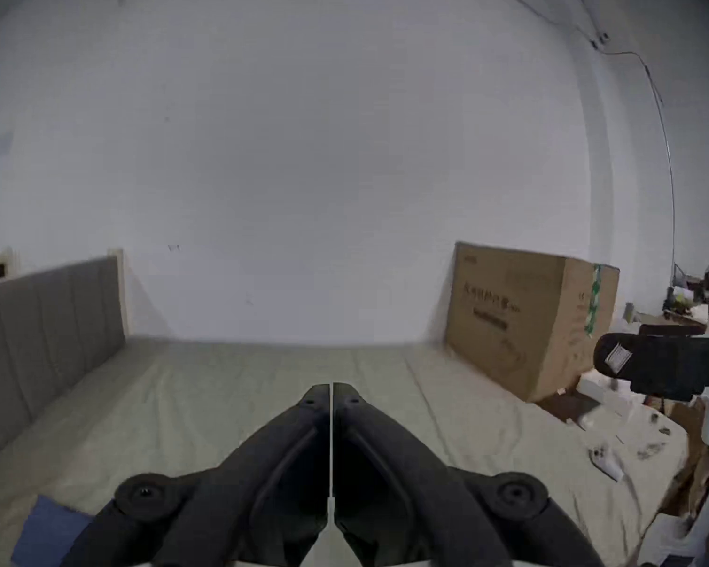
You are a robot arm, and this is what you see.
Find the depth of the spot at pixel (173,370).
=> 72.6 centimetres
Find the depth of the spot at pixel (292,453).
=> 6.6 centimetres
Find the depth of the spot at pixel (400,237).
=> 114.7 centimetres
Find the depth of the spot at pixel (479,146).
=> 116.8 centimetres
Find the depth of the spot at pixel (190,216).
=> 89.6 centimetres
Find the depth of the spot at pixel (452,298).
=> 127.3 centimetres
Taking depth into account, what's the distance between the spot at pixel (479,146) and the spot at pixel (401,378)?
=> 116.8 centimetres
